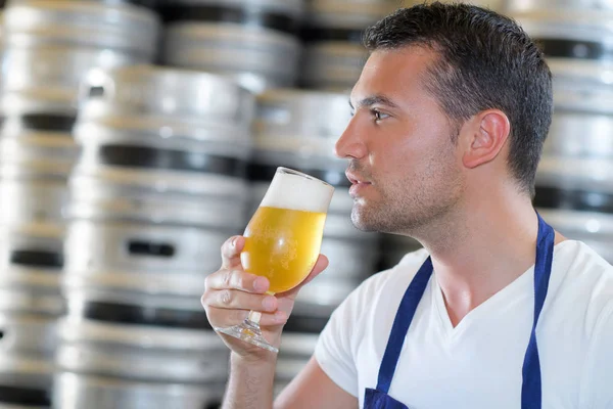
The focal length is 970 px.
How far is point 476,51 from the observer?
1630 mm

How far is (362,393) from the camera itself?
1689 millimetres

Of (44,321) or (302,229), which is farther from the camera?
(44,321)

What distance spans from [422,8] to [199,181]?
78 cm

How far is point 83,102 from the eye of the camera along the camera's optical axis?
7.66 ft

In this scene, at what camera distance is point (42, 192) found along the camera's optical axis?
2.47 meters

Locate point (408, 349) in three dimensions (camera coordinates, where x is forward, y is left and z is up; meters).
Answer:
(1.63, -0.17, -0.24)

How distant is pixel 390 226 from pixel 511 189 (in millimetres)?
219

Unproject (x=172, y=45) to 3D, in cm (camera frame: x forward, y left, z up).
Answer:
(256, 35, 42)

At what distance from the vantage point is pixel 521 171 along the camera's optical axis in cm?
167

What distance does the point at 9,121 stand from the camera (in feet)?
8.29

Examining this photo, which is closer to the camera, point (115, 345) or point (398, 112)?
point (398, 112)

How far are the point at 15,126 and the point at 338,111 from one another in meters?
0.85

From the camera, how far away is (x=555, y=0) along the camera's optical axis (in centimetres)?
218

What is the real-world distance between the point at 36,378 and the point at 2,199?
47 centimetres

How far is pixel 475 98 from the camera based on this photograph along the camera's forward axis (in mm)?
1625

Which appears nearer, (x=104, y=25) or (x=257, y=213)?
(x=257, y=213)

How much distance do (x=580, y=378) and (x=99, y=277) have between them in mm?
1244

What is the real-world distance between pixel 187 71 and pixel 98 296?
1.89 feet

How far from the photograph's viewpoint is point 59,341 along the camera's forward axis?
239 cm

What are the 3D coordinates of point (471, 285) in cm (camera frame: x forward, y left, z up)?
(160, -27, -13)
